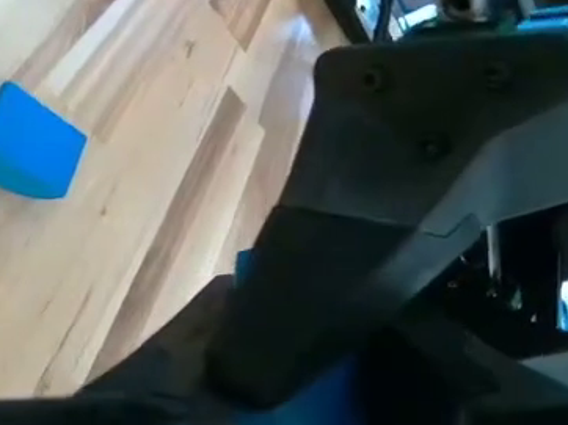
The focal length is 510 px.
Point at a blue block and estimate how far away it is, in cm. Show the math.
Pixel: (27, 146)
Edges: (8, 189), (48, 110)
Size in the image = √((48 - 8)² + (189 - 110)²) = 89 px
Real size ≈ 3.4 cm
Depth = focal length × real size / size in the image = 510 × 3.4 / 89 = 19.5 cm
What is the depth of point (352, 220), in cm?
8.0
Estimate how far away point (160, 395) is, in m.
0.059
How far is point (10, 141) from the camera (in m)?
0.183
